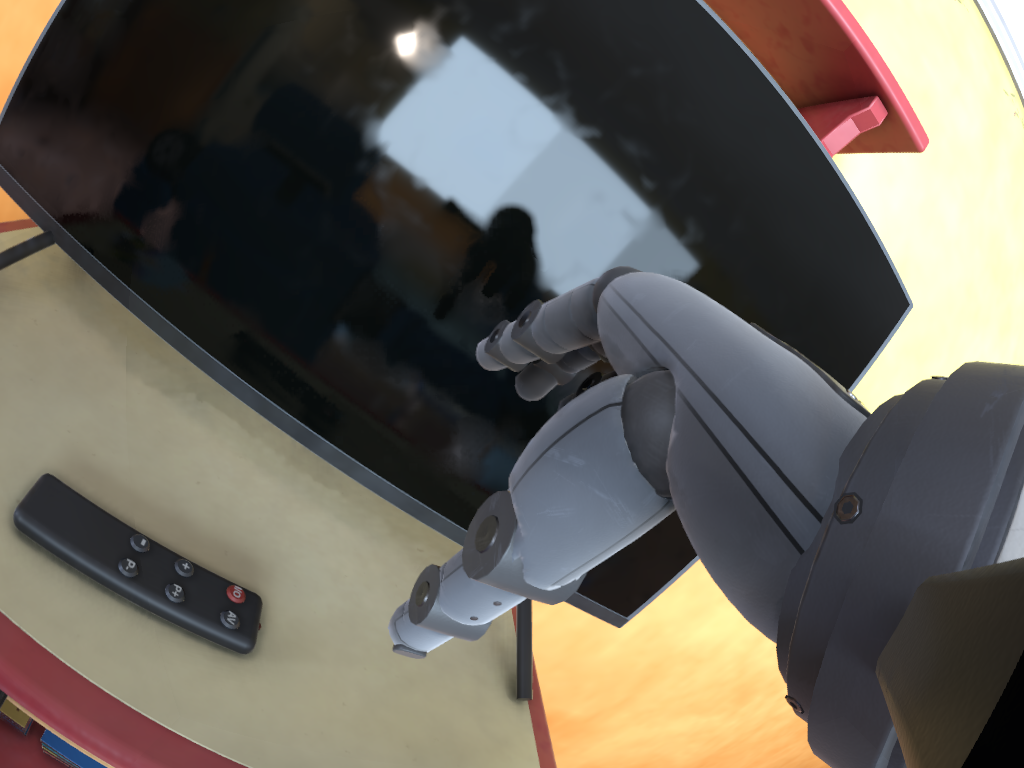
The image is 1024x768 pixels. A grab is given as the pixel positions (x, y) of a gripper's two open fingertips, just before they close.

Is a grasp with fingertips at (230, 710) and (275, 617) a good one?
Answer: No

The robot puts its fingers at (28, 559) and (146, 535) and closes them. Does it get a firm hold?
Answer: Yes

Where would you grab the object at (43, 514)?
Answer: [[108, 620], [176, 542]]

